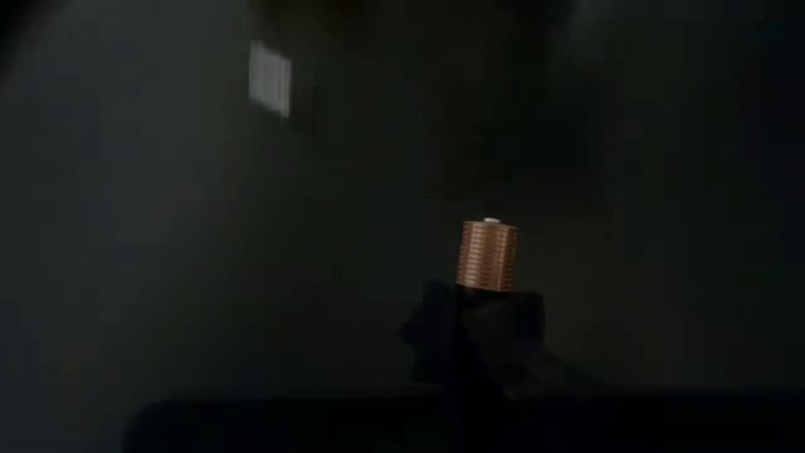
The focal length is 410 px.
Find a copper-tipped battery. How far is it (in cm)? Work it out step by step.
Position in the image: (487, 256)
Edge pixels: (461, 251), (515, 258)
Apparent size = sqrt((515 - 461)**2 + (258 - 251)**2) = 54 px
True size ~ 1.5 cm
Depth = focal length * true size / apparent size = 410 * 1.5 / 54 = 11.4 cm
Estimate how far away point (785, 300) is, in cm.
15.9
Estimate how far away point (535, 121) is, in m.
0.20
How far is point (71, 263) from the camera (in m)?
0.21
